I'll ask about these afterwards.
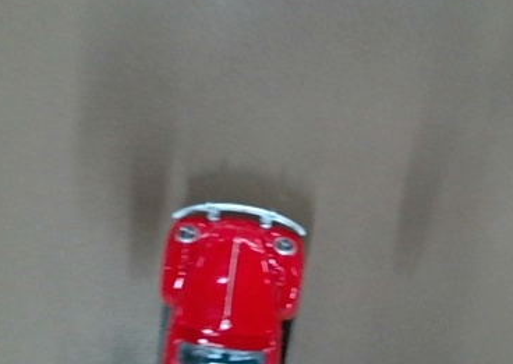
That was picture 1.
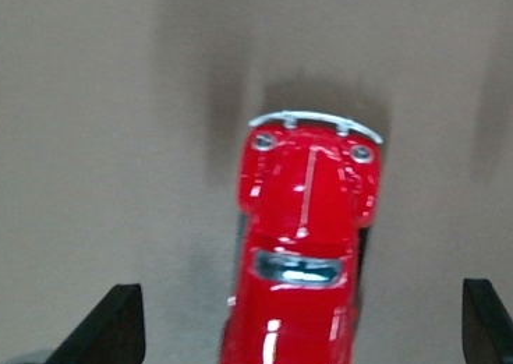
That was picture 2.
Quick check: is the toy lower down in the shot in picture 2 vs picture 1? No
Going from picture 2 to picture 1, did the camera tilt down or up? Up
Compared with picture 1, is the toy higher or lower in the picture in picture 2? Higher
